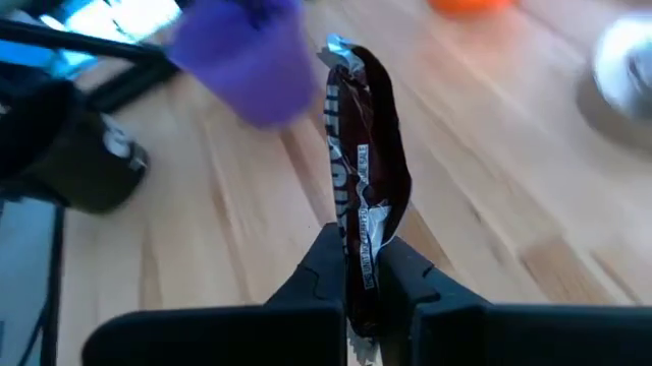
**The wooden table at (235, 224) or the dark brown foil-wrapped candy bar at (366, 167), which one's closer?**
The dark brown foil-wrapped candy bar.

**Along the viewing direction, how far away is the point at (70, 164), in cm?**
~35.3cm.

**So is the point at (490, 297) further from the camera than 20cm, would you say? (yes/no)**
Yes.

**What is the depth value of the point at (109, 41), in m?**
~0.463m.

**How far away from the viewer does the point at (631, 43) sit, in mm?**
~276mm.

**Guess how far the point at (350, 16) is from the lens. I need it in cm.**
~46.5cm.

